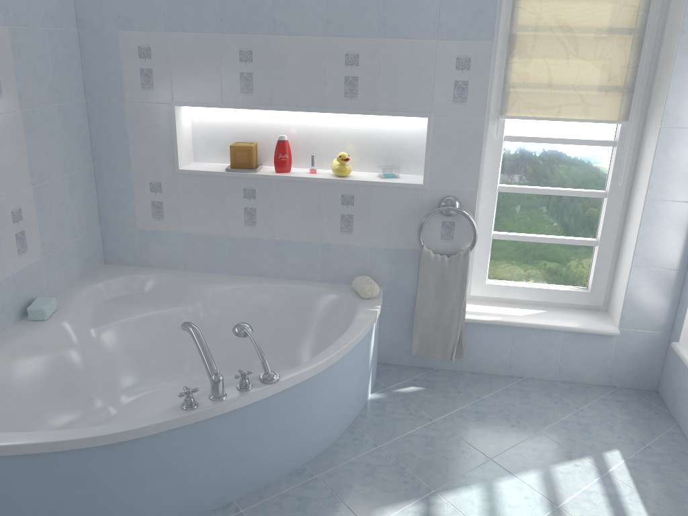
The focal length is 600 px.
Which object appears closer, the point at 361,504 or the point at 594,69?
the point at 361,504

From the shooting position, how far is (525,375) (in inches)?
124

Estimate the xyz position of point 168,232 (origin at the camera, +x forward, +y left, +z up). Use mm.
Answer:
(3186, 939, 138)

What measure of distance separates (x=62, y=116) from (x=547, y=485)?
8.88 feet

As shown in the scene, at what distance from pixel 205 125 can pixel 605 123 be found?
2007 millimetres

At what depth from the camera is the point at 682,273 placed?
2851 mm

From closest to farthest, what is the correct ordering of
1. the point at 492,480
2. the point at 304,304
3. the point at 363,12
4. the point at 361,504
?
the point at 361,504 → the point at 492,480 → the point at 363,12 → the point at 304,304

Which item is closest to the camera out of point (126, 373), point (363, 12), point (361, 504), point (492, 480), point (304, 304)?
point (361, 504)

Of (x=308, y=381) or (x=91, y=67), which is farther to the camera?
(x=91, y=67)

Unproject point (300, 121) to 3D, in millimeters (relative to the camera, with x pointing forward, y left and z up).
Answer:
(3073, 224, 702)

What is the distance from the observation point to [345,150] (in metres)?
3.09

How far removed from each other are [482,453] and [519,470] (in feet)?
0.54

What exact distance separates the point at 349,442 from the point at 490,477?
0.61m

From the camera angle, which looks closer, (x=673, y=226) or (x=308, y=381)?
(x=308, y=381)

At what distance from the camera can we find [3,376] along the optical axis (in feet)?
7.82

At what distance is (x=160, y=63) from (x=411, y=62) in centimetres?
121

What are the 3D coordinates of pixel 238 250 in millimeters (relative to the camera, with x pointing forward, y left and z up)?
(3159, 561, 41)

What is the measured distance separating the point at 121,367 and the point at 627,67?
2.75 m

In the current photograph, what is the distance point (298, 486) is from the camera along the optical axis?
234 cm

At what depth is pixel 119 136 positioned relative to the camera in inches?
120

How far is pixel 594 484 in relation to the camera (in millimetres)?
2406

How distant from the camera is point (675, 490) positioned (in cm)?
239

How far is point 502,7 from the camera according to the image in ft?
9.03
